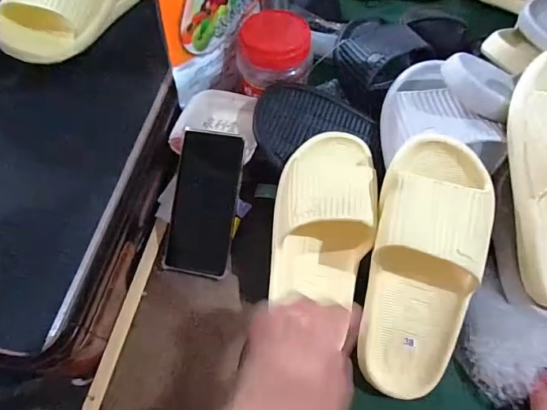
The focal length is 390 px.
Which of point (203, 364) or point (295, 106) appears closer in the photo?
point (203, 364)

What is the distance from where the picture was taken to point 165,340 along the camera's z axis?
417 millimetres

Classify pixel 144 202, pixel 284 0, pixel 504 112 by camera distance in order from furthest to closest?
pixel 284 0
pixel 144 202
pixel 504 112

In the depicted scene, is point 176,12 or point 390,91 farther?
point 390,91

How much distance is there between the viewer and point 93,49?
0.470 m

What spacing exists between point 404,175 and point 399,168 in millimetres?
12

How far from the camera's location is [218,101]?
0.506m

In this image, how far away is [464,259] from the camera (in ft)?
1.123

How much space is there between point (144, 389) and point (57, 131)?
33.0cm

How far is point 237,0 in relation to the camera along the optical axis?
0.479 meters

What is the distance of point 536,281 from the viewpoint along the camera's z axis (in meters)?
0.389

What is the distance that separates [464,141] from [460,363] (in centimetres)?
22.5

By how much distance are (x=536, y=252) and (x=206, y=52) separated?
1.377ft

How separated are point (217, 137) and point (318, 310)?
23.0cm

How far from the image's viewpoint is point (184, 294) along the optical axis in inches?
17.17

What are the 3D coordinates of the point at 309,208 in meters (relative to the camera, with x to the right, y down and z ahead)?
(0.036, 0.003, 0.384)

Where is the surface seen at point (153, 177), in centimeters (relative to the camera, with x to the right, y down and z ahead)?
(-14.4, -3.3, 46.0)

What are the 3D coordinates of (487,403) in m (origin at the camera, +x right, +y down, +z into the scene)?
(0.208, 0.194, 0.377)

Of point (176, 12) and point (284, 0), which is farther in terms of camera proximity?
point (284, 0)

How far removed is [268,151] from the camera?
0.447m

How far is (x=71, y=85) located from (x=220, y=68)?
186 mm

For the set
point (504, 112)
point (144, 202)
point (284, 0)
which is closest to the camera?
point (504, 112)

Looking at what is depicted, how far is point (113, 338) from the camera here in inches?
16.15
